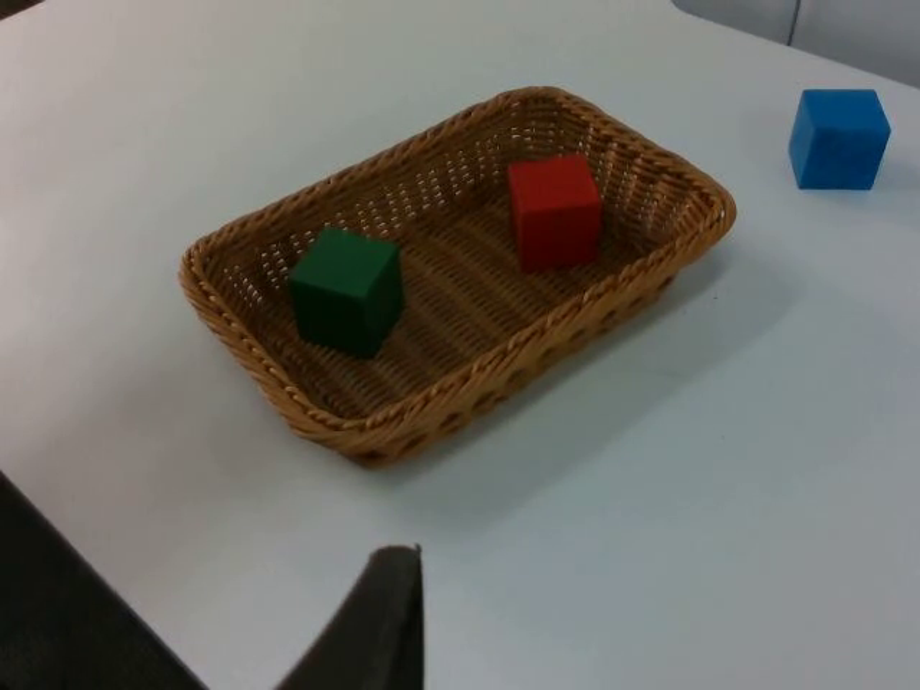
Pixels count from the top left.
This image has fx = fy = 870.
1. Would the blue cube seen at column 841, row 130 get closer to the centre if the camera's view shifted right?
yes
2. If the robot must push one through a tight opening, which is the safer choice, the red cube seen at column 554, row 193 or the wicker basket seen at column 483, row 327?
the red cube
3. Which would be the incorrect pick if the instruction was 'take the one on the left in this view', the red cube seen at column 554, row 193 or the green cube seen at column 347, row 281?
the red cube
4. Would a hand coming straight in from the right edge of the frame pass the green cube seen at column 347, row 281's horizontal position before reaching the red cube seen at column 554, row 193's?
no
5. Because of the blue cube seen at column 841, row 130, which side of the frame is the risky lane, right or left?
right
